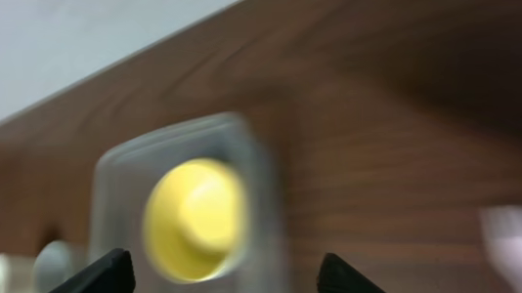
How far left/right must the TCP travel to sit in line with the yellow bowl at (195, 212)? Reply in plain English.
30 mm to the left to line up with the yellow bowl at (195, 212).
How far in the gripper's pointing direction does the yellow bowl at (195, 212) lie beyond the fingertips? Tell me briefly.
222 mm in the pointing direction.
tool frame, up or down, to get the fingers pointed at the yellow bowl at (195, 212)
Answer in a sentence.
To aim directly at the yellow bowl at (195, 212), the end effector must shift, in its own frame, down.
